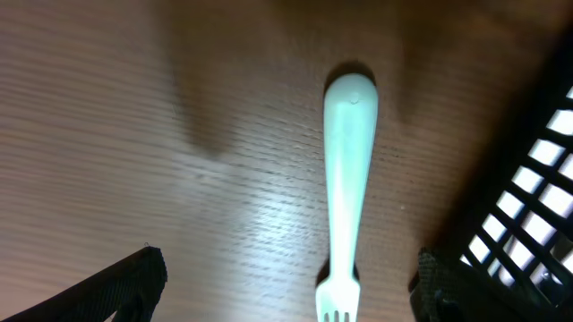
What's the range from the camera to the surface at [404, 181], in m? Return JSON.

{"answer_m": 0.143}

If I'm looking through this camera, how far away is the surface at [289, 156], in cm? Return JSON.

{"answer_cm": 13.4}

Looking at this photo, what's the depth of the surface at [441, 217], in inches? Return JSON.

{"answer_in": 6.0}

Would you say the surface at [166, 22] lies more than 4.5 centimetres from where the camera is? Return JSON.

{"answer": true}

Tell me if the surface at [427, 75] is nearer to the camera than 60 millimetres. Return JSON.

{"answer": false}

